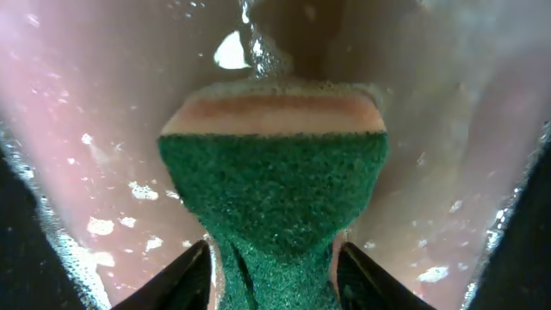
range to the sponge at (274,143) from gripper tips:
1.8 inches
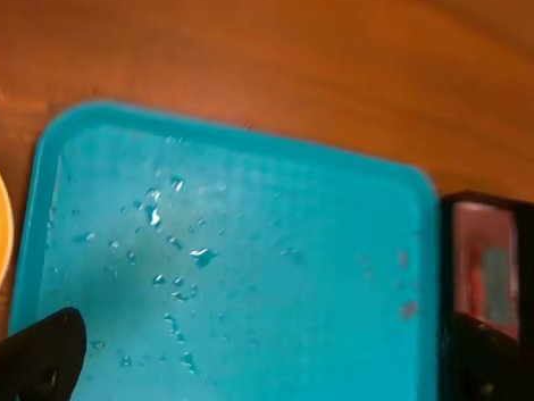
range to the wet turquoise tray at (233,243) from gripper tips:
9.4 inches
